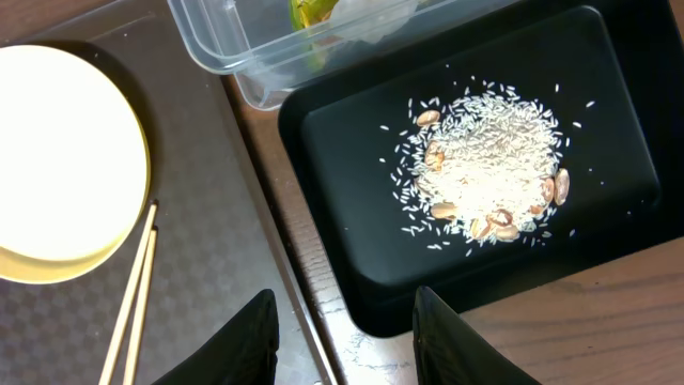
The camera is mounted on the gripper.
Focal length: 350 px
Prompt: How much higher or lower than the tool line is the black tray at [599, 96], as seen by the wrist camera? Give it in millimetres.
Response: 27 millimeters up

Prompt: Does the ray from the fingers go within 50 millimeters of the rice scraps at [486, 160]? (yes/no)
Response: no

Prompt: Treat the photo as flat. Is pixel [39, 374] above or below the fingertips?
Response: below

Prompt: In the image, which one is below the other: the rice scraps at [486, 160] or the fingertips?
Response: the fingertips

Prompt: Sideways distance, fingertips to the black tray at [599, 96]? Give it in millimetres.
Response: 201 millimeters to the right

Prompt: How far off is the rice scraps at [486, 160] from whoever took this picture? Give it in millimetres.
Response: 267 millimeters

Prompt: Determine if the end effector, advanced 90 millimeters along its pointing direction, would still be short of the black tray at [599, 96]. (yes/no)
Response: yes

